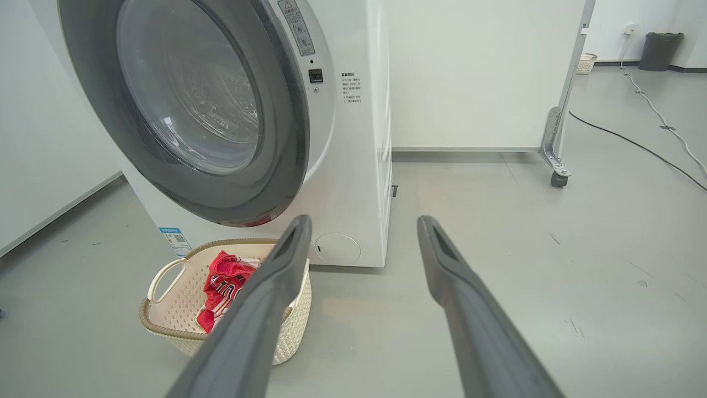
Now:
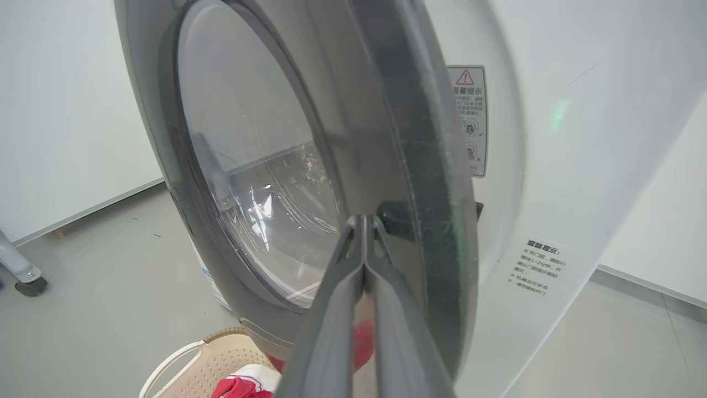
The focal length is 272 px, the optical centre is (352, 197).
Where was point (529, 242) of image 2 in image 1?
[342, 74]
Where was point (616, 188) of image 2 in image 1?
[357, 34]
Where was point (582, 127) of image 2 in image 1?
[336, 13]
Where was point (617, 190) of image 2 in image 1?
[358, 35]
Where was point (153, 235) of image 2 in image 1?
[92, 245]
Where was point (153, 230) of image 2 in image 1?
[91, 241]
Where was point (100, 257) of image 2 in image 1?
[47, 276]
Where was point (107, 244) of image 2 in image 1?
[48, 265]
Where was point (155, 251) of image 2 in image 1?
[101, 254]
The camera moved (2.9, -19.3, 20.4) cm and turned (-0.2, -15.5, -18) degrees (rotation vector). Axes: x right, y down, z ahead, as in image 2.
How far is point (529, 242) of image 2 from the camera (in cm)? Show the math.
Match in image 1: (342, 74)
Lens distortion: small
Corrected for the turn = (342, 74) rotated by (0.2, 15.5, 18) degrees = (457, 82)
Parallax in y = 82 - 242 = -160 px
Pixels from centre = 82 - 197 = -115 px
Depth = (focal length * move down - pixels from centre * move ahead) / parallax = (272 * (-19.3) - (-115) * 20.4) / (-160) = (-5249.6 - (-2346)) / (-160) = -2903.6 / (-160) = 18.1 cm
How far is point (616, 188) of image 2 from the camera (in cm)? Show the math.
Match in image 1: (357, 34)
Lens distortion: too large to triangulate
Estimated depth: about 14.3 cm
